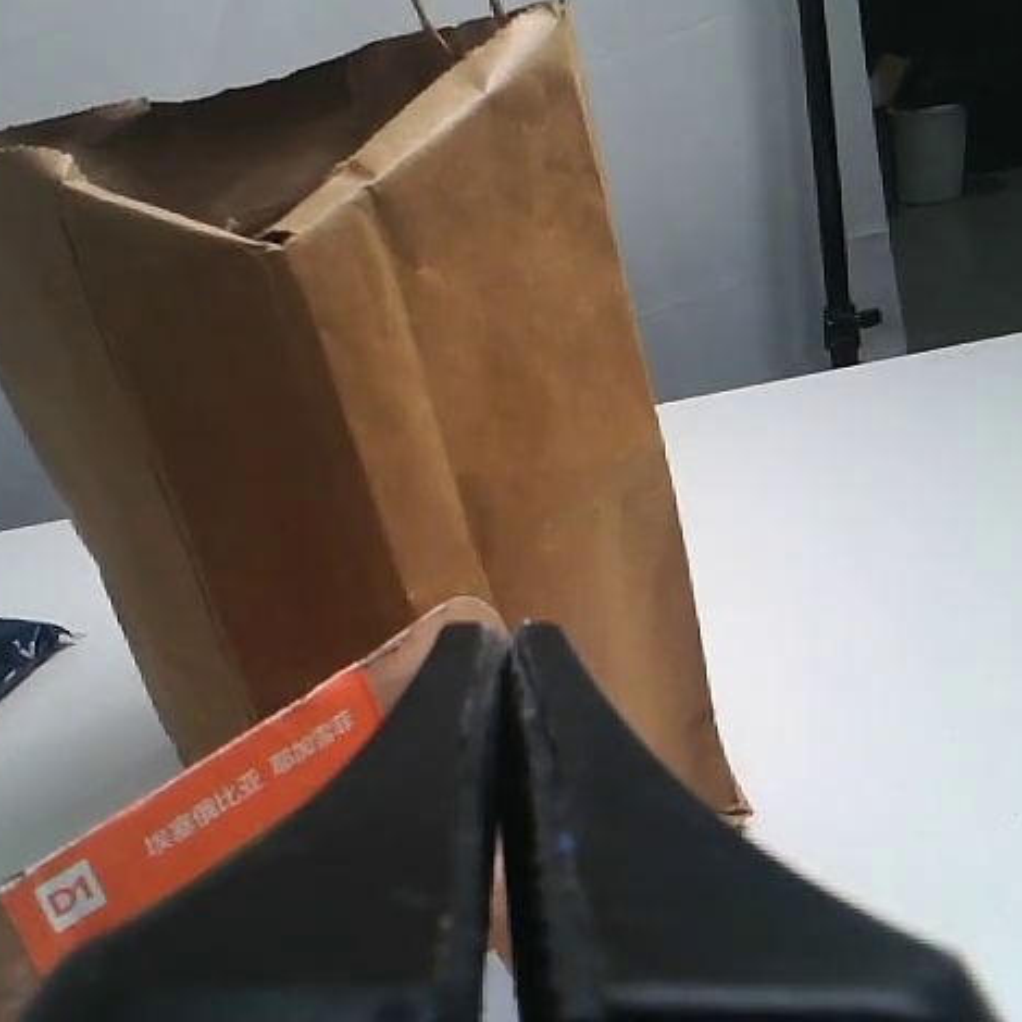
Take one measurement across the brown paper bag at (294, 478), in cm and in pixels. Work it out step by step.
True size: about 16.9 cm
Edges: (78, 526), (650, 401)
Size in pixels = sqrt((650 - 78)^2 + (526 - 401)^2) = 585 px
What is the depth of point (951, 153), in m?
3.54
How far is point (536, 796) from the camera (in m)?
0.08
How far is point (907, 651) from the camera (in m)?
0.43
